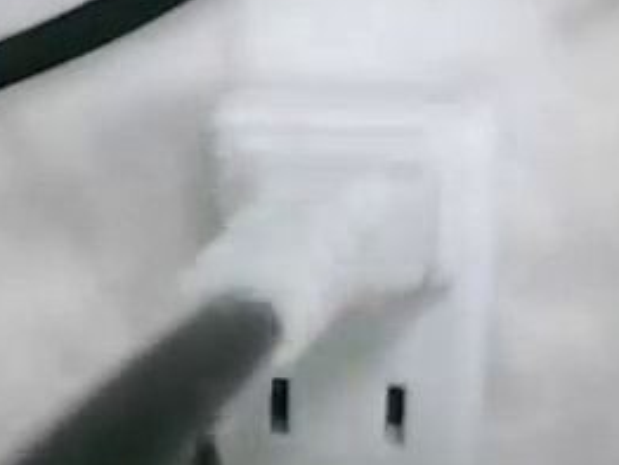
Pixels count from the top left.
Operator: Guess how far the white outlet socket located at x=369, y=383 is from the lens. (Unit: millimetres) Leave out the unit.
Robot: 113
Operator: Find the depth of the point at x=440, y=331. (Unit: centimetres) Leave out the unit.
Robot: 10.9
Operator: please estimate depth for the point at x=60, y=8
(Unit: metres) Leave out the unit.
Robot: 0.122
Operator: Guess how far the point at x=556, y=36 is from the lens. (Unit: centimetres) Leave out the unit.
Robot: 12.0
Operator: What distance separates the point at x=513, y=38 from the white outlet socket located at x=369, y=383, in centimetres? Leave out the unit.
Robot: 4.2
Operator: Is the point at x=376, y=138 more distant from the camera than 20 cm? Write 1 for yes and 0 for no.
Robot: 0
